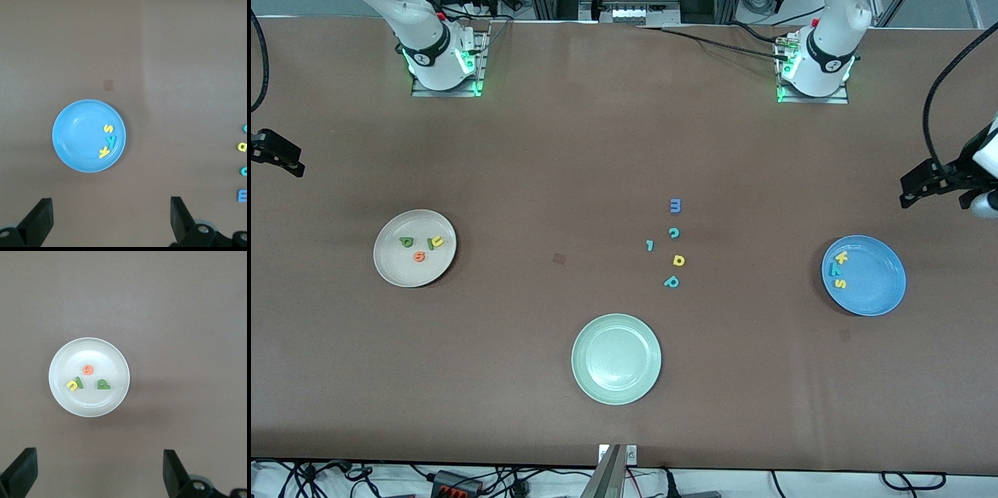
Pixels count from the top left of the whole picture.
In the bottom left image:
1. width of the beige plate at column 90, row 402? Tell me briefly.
The breadth of the beige plate at column 90, row 402 is about 7.9in.
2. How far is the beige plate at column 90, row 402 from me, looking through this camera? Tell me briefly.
The camera sees the beige plate at column 90, row 402 at a depth of 21.8in.
